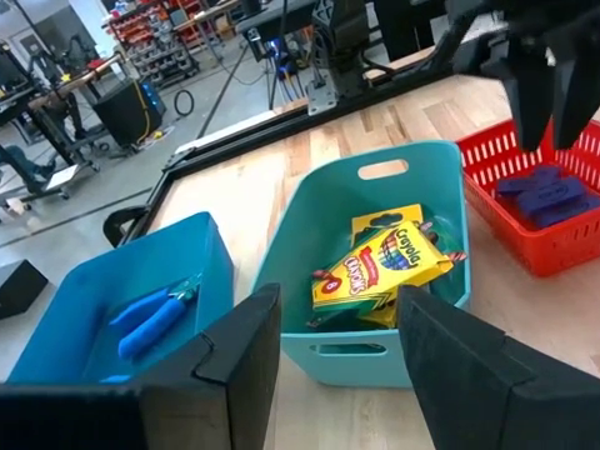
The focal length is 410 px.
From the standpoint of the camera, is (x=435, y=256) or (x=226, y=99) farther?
(x=226, y=99)

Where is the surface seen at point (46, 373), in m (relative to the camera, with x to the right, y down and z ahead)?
(-0.219, 0.128, 0.347)

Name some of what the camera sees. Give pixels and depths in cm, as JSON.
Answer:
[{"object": "yellow-and-green boxes", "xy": [380, 261], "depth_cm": 30.2}, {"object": "dark blue-purple blocks", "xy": [543, 194], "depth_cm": 32.6}]

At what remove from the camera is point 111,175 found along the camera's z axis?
3169 millimetres

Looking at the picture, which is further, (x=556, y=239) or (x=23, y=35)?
(x=23, y=35)

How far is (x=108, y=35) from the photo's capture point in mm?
3822

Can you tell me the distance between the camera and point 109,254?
17.08 inches

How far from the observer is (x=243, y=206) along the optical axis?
1.780 feet

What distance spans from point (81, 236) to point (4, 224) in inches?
50.69

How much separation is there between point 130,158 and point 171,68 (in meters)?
1.205

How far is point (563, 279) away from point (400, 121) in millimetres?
347

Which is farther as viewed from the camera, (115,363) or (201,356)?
(115,363)

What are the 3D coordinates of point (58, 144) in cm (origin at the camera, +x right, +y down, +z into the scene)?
(-197.6, -65.9, 329.7)

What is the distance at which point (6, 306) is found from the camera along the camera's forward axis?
204.4cm

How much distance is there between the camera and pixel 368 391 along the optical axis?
10.23 inches

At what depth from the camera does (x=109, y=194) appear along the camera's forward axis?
9.518 feet

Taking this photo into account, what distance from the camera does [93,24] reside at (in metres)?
3.729

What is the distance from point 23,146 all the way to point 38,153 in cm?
12.5
